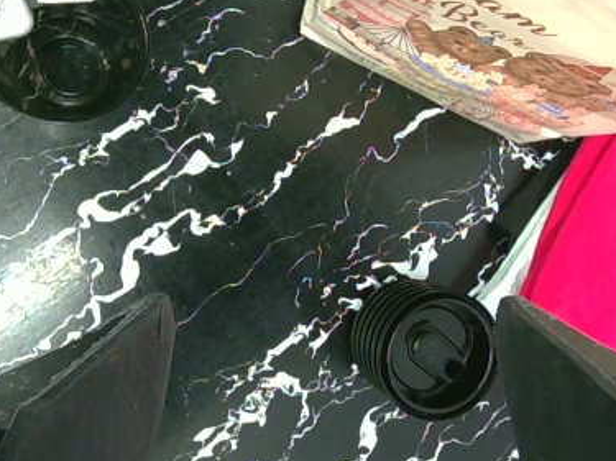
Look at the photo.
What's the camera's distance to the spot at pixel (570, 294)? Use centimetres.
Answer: roughly 48.1 centimetres
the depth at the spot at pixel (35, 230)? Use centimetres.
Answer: roughly 42.4 centimetres
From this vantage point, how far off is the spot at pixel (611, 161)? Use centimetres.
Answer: roughly 49.9 centimetres
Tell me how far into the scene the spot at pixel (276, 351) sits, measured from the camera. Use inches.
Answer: roughly 18.8 inches
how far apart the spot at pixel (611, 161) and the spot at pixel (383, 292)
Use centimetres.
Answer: roughly 21.4 centimetres
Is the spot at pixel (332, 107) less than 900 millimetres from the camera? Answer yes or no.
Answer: yes
